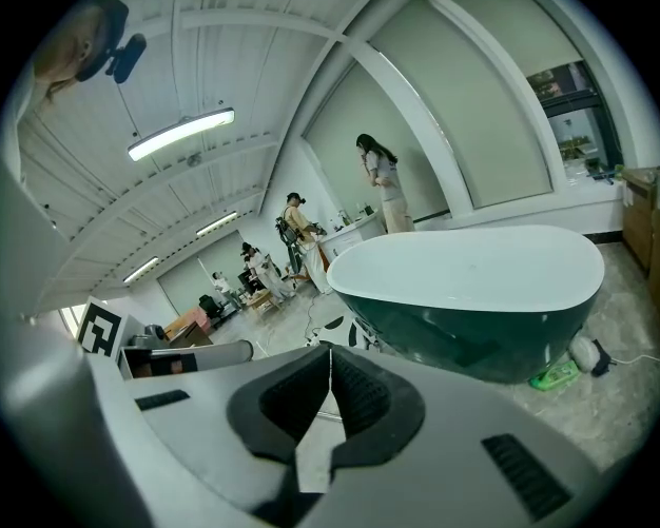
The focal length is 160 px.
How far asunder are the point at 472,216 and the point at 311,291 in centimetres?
267.1

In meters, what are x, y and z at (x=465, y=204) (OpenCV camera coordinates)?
(1.296, -0.565, 1.202)

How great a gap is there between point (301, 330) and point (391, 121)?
2634mm

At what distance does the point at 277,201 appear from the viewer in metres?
3.997

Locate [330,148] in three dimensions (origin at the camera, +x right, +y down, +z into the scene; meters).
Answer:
(0.009, -1.776, 2.122)

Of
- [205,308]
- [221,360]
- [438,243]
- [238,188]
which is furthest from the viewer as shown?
[205,308]

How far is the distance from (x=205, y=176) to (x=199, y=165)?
72.8cm

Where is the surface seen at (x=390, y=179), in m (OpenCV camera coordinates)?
(0.538, -0.749, 1.268)

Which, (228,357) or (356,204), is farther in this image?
(356,204)

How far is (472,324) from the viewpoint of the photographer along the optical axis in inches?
13.78

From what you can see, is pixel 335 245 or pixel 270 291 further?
pixel 270 291

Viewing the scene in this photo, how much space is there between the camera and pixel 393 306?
537 mm

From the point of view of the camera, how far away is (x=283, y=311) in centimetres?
277.3

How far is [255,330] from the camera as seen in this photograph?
2.577 m

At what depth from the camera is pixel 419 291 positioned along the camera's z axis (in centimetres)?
95.1

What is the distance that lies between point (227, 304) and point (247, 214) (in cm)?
306.1

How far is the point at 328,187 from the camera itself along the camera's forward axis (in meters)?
2.514

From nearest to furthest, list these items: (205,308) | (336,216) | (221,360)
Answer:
1. (221,360)
2. (336,216)
3. (205,308)

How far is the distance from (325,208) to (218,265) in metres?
4.057

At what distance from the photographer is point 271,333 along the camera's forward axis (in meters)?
2.156

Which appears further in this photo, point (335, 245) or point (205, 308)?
point (205, 308)

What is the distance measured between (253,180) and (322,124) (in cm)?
244.4

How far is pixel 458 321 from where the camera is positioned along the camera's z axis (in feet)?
1.255
